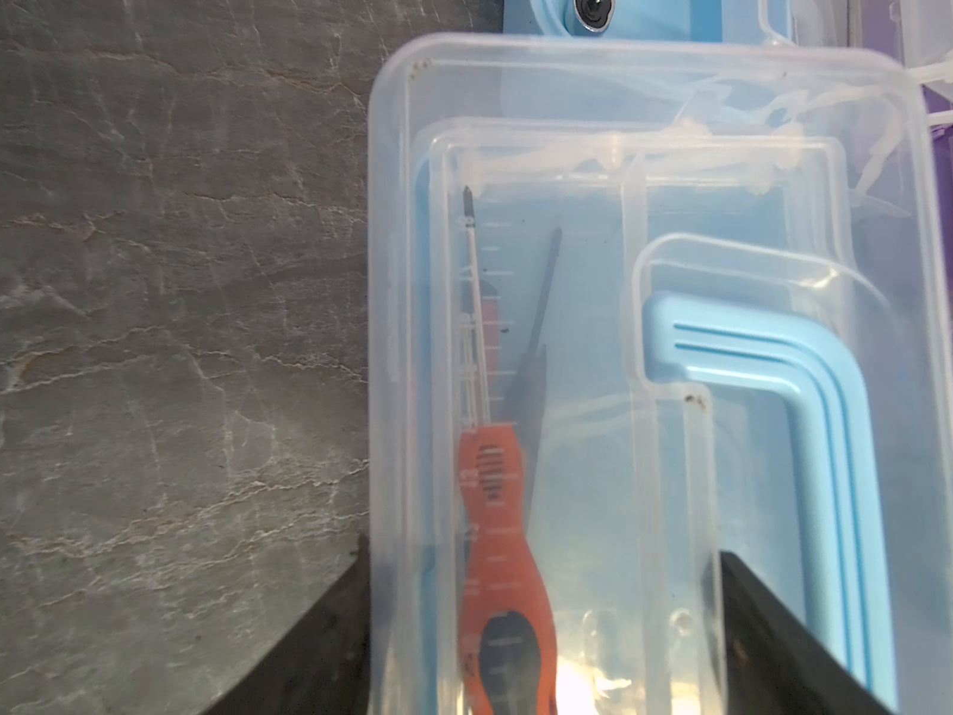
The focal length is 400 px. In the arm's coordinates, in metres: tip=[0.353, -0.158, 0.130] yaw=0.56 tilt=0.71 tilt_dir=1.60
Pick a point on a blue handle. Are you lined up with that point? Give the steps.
Blue handle: at (826, 432)
Spot straight below the gripper: (438, 489)
Gap right in the picture ≈ 0.058 m
Gap up in the picture ≈ 0.033 m
Picture right, in the arm's axes = (cos(yaw), sin(yaw)) = (cos(0.56), sin(0.56)) = (0.847, 0.531)
Picture up, in the arm's axes = (-sin(yaw), cos(yaw)) = (-0.531, 0.847)
Move = gap right × picture right + gap up × picture up = 0.058 × (0.847, 0.531) + 0.033 × (-0.531, 0.847) = (0.032, 0.059) m
New position = tip + move = (0.353, -0.158) + (0.032, 0.059) = (0.385, -0.099) m
Length of the move = √(0.032² + 0.059²) = 0.067 m
Lined up (within 0.02 m)? 0.067 ≥ 0.02, so no
